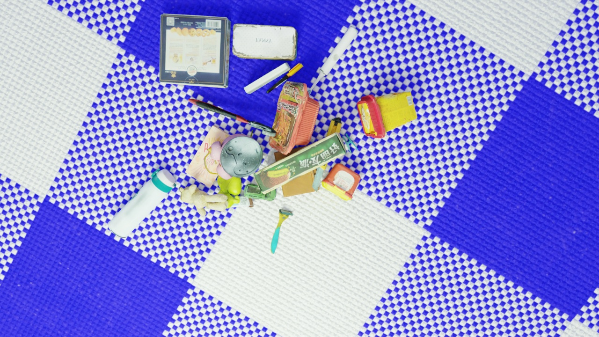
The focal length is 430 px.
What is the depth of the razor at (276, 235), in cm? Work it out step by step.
Edge pixels: (283, 209), (273, 253)
Actual size parallel to the image plane ≈ 13.0 cm
Size in pixels = √((283 − 273)² + (253 − 209)²) = 45 px
Distance from the camera = focal length × actual size / size in pixels = 430 × 13.0 / 45 = 124.2 cm
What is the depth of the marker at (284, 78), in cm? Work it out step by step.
Edge pixels: (266, 92), (302, 64)
Actual size parallel to the image plane ≈ 12.4 cm
Size in pixels = √((302 − 266)² + (92 − 64)²) = 46 px
Distance from the camera = focal length × actual size / size in pixels = 430 × 12.4 / 46 = 115.9 cm
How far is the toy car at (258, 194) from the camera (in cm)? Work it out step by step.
Edge pixels: (243, 190), (276, 194)
Actual size parallel to the image plane ≈ 9.2 cm
Size in pixels = √((276 − 243)² + (194 − 190)²) = 33 px
Distance from the camera = focal length × actual size / size in pixels = 430 × 9.2 / 33 = 119.9 cm
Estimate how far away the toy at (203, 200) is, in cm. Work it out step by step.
Edge pixels: (178, 189), (227, 205)
Actual size parallel to the image plane ≈ 14.1 cm
Size in pixels = √((227 − 178)² + (205 − 189)²) = 52 px
Distance from the camera = focal length × actual size / size in pixels = 430 × 14.1 / 52 = 116.6 cm
